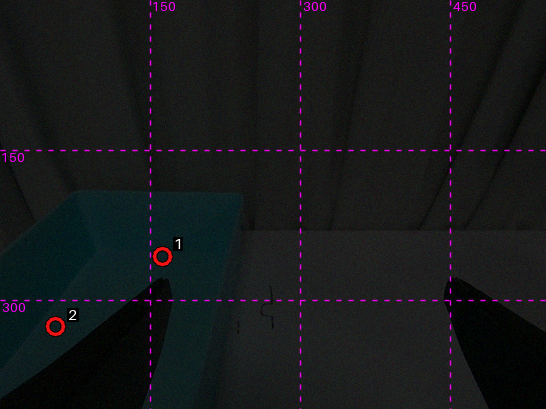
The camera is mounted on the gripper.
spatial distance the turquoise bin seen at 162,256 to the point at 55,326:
16 centimetres
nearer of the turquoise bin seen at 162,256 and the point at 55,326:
The point at 55,326
